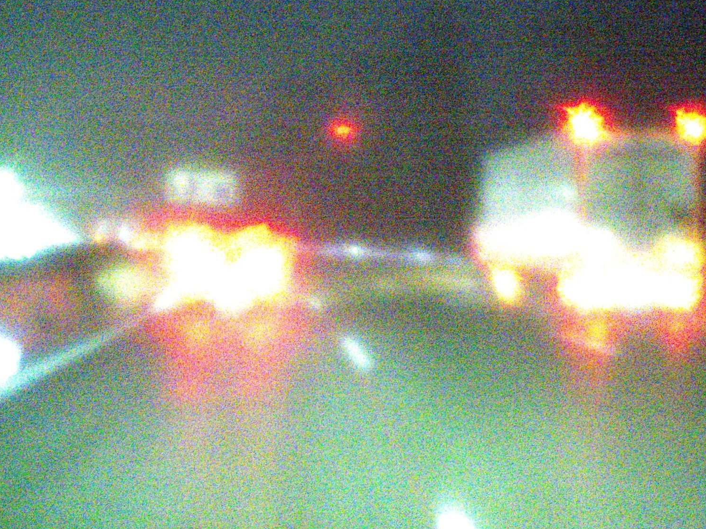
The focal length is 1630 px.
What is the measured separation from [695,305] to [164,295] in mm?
10452

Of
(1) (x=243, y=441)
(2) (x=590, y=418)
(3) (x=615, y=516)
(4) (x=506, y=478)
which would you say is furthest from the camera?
(2) (x=590, y=418)

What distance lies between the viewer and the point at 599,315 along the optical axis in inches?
1266

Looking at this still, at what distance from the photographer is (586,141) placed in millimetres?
31937

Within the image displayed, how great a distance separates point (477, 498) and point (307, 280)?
22223mm

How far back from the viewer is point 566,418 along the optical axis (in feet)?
48.6

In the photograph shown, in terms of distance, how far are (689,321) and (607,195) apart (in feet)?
9.77

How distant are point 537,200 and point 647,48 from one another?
12.1 feet

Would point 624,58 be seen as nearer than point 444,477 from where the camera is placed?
No

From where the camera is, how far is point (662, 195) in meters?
32.1

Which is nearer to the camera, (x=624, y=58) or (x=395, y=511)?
(x=395, y=511)

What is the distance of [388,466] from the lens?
11.2m

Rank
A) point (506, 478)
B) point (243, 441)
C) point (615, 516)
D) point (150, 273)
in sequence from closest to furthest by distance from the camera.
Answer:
1. point (615, 516)
2. point (506, 478)
3. point (243, 441)
4. point (150, 273)

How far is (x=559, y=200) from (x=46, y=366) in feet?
48.2

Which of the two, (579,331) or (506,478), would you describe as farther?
(579,331)

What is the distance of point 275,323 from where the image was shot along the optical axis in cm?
3188

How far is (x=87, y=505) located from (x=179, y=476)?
1.18 m

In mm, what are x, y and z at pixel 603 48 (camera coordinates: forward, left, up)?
(31920, -4934, 4224)

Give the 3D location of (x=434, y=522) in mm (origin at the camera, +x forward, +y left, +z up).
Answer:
(9131, -456, -1442)

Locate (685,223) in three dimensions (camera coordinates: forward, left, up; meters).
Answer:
(32.08, -6.58, 0.81)

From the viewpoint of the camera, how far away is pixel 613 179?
105 ft

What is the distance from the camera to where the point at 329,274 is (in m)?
32.1

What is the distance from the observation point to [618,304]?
32064 millimetres
